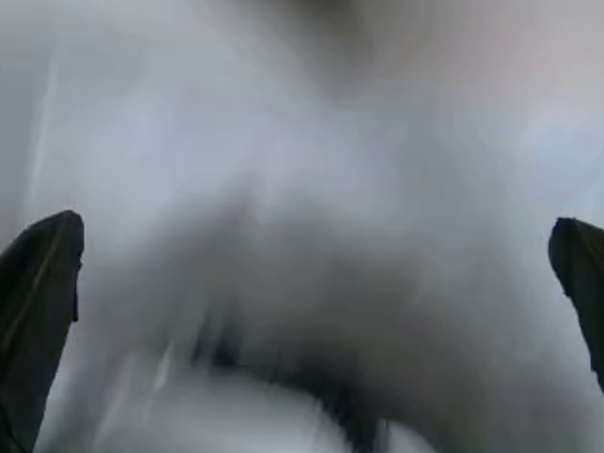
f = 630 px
Give me the depth of pixel (x=184, y=285). I need it in centimeters. Number only. Answer: 74.8
How far back from the lens is pixel (x=427, y=369)? I need it in centimeters. Number only. Answer: 66.7
Distance of pixel (x=463, y=310) relative to pixel (x=23, y=50)? I need it in centimeters. Number only. Answer: 56.6
What is the distance between the camera and pixel (x=21, y=111)? I need it in centimeters. Number only. Answer: 73.9
Not the pixel distance, the real one: how far is pixel (x=496, y=444) from pixel (x=21, y=111)? I need it in centimeters. Number only. Answer: 65.0
i need the depth for pixel (x=496, y=444)
I need it in centimeters. Number only. Answer: 65.3
